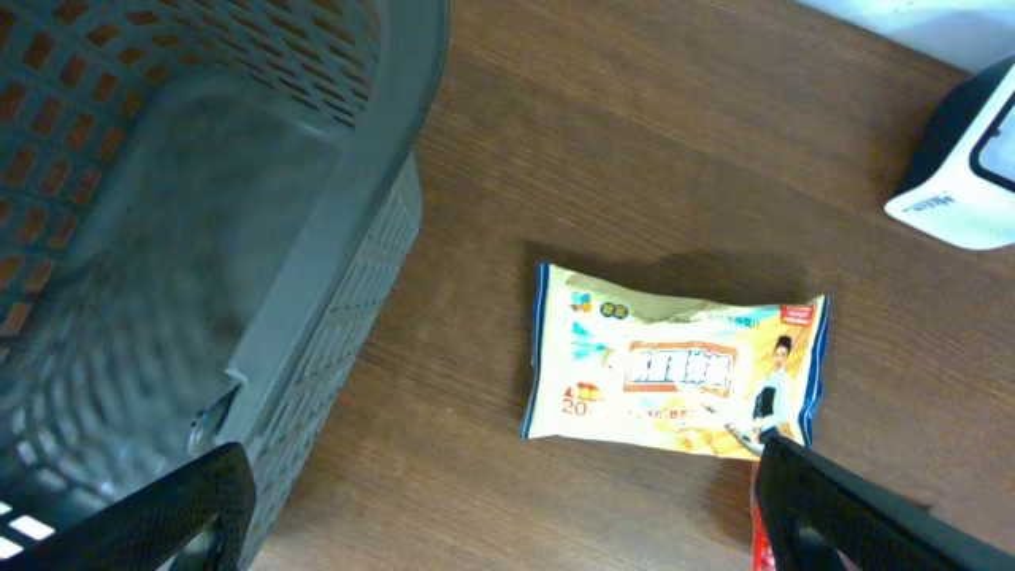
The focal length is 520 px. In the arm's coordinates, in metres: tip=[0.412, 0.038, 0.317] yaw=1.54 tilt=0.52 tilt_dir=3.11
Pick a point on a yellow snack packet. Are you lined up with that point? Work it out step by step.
Yellow snack packet: pixel (674, 373)
Where the gripper would land: (505, 353)
Offset right in the picture ~ 0.126 m
Offset up in the picture ~ -0.011 m
Picture right, in the arm's axes = (cos(yaw), sin(yaw)) = (cos(1.54), sin(1.54)) = (0.031, 1.000)
Picture up, in the arm's axes = (-sin(yaw), cos(yaw)) = (-1.000, 0.031)
Move = offset right * picture right + offset up * picture up = 0.126 * (0.031, 1.000) + (-0.011) * (-1.000, 0.031) = (0.015, 0.126) m
New position = tip + move = (0.412, 0.038) + (0.015, 0.126) = (0.427, 0.164) m
Distance to move = sqrt(0.015**2 + 0.126**2) = 0.127 m
Lined up (within 0.02 m)? 0.127 >= 0.02, so no
